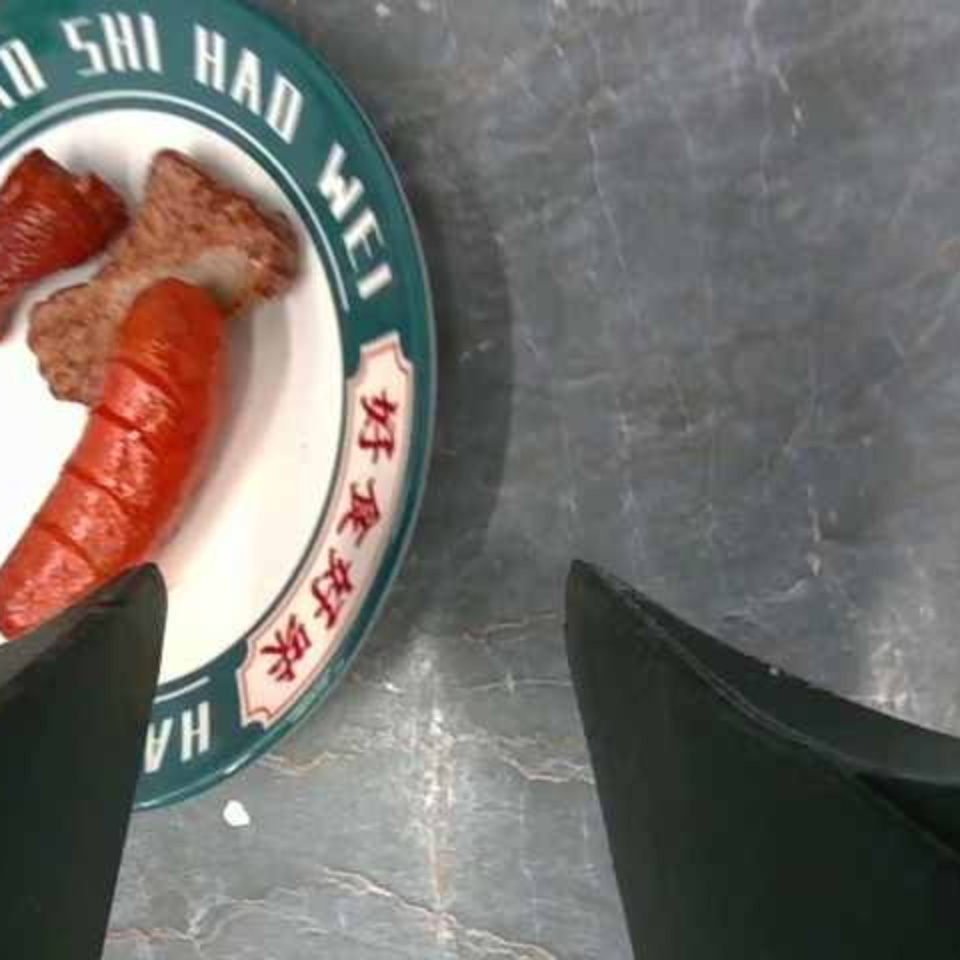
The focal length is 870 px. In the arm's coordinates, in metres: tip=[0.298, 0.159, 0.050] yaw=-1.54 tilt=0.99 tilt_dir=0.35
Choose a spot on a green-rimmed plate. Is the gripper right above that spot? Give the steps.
Green-rimmed plate: pixel (381, 459)
Going straight down, the gripper lands at: (451, 567)
Error right in the image: about -0.008 m
Error up in the image: about 0.023 m
Image right, in the arm's axes = (cos(yaw), sin(yaw)) = (cos(-1.54), sin(-1.54)) = (0.031, -1.000)
Image up, in the arm's axes = (-sin(yaw), cos(yaw)) = (1.000, 0.031)
Move = error right * image right + error up * image up = -0.008 * (0.031, -1.000) + 0.023 * (1.000, 0.031) = (0.023, 0.009) m
Goal = tip + move = (0.298, 0.159) + (0.023, 0.009) = (0.321, 0.168) m
Distance to move = sqrt(0.023^2 + 0.009^2) = 0.025 m
Lined up (within 0.02 m)? 0.025 >= 0.02, so no
